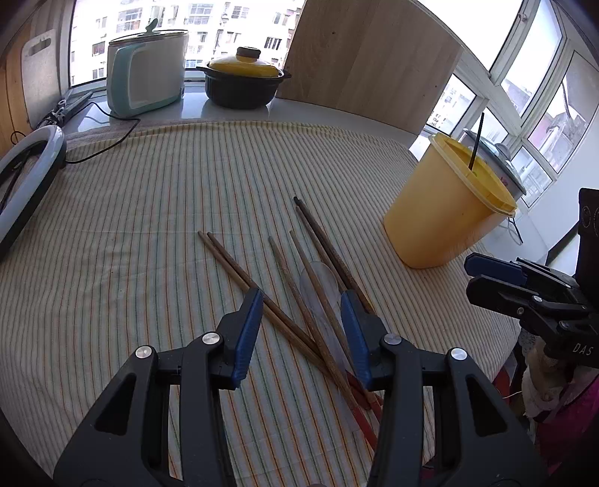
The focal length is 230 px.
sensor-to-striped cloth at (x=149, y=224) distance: 19.2 cm
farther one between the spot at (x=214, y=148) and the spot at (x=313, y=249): the spot at (x=214, y=148)
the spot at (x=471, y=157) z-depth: 24.2 cm
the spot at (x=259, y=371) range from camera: 15.1 cm
